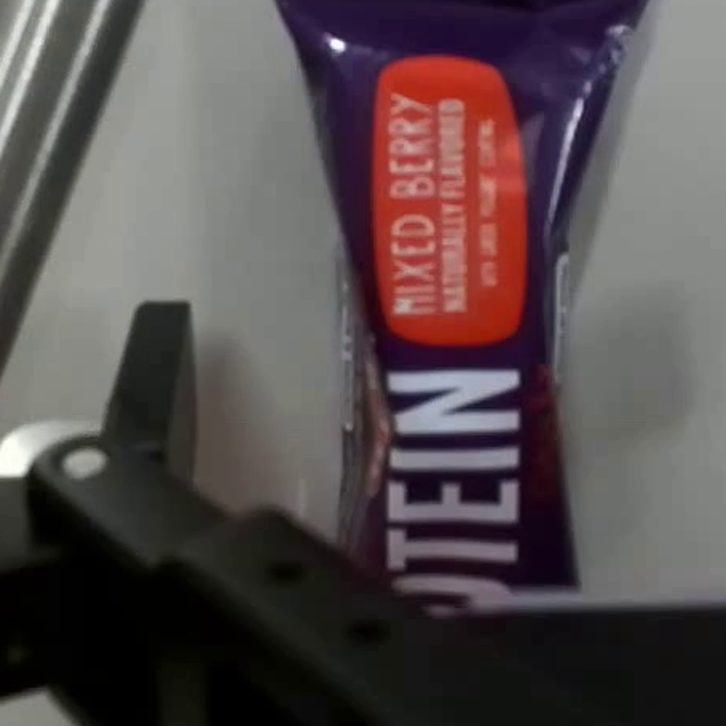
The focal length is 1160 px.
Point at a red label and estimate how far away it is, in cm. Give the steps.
Position in the image: (449, 157)
Endpoints: (445, 56), (453, 344)
Size in pixels = √((453 - 445)² + (344 - 56)²) = 288 px
Physical size ≈ 3.6 cm
Distance = focal length · physical size / size in pixels = 1160 · 3.6 / 288 = 14.5 cm
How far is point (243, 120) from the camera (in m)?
0.17
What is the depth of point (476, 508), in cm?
15.1
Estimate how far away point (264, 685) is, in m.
0.09
